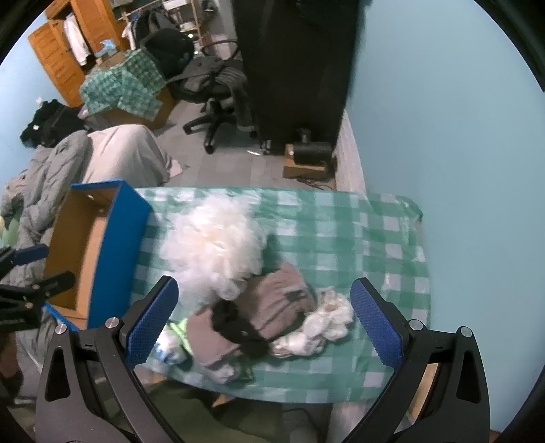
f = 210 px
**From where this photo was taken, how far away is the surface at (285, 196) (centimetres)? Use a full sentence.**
In this image, the depth of the surface at (285, 196) is roughly 40.4 centimetres.

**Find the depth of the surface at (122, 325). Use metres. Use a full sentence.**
From where the picture was taken, the surface at (122, 325) is about 0.064 metres away.

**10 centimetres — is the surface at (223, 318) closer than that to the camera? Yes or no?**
No

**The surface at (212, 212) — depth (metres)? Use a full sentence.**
Measured from the camera, the surface at (212, 212) is 0.272 metres away.

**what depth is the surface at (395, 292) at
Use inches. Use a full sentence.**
Relative to the camera, the surface at (395, 292) sits at a depth of 12.0 inches.

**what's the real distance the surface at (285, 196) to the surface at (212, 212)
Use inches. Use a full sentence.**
The actual distance between the surface at (285, 196) and the surface at (212, 212) is close to 6.9 inches.

